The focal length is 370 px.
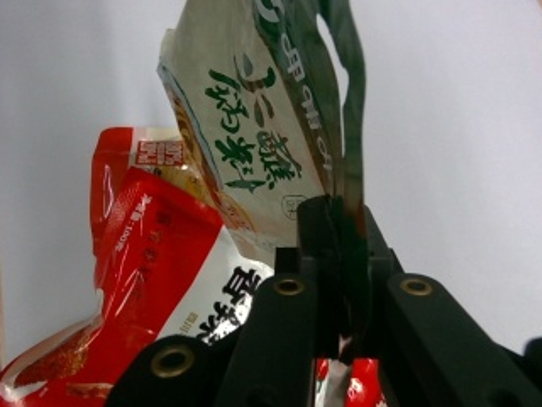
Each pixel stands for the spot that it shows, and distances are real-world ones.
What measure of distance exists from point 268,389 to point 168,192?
200mm

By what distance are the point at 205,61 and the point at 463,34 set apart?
0.33 m

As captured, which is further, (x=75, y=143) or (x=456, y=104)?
(x=456, y=104)

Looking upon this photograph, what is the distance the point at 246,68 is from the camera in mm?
97

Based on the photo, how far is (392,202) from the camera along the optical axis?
0.28 meters

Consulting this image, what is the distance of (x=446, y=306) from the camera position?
0.204 feet

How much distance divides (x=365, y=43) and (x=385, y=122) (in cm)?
7.6

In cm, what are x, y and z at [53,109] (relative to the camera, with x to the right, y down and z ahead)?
(-14.8, -6.4, 26.1)

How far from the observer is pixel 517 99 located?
33.0cm

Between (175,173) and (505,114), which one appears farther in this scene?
(505,114)

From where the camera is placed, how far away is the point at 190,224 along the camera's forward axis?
234mm

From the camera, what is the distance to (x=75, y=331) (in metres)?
0.21

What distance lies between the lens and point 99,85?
27.0 centimetres

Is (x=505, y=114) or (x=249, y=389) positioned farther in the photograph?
(x=505, y=114)

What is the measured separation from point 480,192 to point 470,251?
5.3 centimetres

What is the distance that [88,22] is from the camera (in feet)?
0.92

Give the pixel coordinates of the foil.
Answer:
(344,223)

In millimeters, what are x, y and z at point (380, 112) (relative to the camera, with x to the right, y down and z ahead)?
(92, -76, 302)
